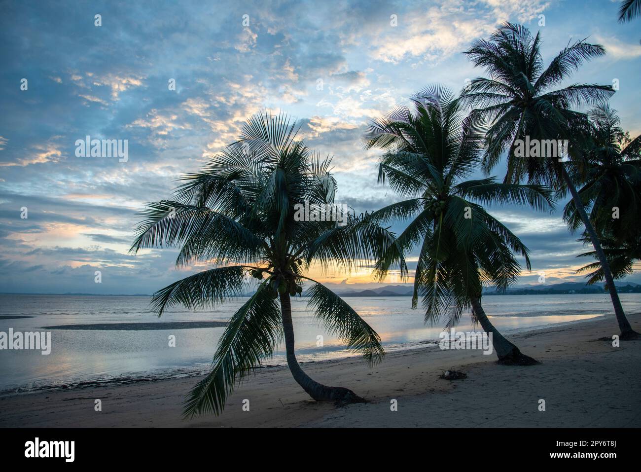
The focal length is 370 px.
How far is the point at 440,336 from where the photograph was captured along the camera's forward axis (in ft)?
91.1

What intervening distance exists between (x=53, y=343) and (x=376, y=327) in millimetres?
27424

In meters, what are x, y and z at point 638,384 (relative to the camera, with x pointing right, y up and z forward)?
(7.34, -3.42, 8.49)

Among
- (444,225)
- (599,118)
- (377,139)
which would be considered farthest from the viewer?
(599,118)

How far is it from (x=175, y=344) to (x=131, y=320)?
25.0 meters

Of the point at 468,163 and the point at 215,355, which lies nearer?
the point at 215,355

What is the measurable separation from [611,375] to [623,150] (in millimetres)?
13164

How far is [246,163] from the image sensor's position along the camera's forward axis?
876 centimetres

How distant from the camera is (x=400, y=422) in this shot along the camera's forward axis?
6.85 m

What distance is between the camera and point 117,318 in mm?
48750

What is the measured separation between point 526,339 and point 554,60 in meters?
15.0

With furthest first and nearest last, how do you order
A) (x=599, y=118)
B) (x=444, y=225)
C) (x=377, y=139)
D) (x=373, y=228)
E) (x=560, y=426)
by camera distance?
(x=599, y=118) > (x=377, y=139) > (x=444, y=225) > (x=373, y=228) > (x=560, y=426)

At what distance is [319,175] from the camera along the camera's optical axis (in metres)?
9.01

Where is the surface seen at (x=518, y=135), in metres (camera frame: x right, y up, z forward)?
(7.26, 3.69, 13.51)

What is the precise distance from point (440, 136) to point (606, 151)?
11.0 meters

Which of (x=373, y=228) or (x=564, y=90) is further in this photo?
(x=564, y=90)

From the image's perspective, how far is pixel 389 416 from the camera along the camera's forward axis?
24.0 ft

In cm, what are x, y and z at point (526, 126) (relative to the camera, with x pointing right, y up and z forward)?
(758, 404, 1353)

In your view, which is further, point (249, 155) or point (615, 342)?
point (615, 342)

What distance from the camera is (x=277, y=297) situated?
26.5ft

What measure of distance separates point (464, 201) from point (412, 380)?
5655 millimetres

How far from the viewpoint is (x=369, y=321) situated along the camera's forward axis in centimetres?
4700

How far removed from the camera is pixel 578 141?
13.6 meters
